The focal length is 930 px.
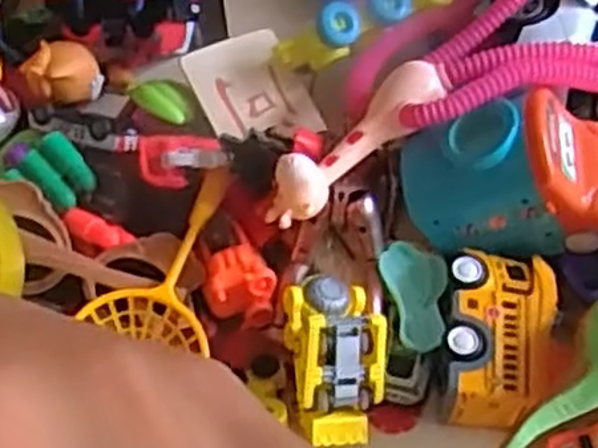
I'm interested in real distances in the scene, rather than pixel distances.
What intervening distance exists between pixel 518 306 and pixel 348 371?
97mm

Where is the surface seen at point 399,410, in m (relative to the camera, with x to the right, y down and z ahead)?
(0.054, 0.100, 0.498)

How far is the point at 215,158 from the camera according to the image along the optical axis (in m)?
0.524

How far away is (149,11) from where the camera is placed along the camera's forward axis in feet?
1.912

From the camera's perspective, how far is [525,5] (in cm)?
52.9

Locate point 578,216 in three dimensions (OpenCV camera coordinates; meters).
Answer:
(0.146, -0.004, 0.483)

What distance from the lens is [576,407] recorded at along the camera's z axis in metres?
0.434

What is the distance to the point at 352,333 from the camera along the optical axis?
1.542 feet

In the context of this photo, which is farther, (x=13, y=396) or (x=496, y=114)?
(x=496, y=114)

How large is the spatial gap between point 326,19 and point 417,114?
88 mm

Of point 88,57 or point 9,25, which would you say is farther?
point 9,25

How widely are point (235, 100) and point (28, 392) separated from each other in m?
0.452

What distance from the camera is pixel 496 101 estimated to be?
48.5 cm

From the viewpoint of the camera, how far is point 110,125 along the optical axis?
1.877 ft

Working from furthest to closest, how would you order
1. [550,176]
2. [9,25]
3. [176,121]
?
[9,25]
[176,121]
[550,176]

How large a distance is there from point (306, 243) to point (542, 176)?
5.26 inches

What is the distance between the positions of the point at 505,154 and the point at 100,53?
11.28 inches

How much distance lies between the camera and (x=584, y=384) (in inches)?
17.05

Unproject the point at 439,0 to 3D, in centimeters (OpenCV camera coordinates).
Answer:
(8.5, -13.6, 56.6)

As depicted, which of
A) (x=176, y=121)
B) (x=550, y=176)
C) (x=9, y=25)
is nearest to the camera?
(x=550, y=176)

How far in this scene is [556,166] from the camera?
473mm

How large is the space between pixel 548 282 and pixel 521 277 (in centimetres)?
1.4

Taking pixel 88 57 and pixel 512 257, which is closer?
pixel 512 257
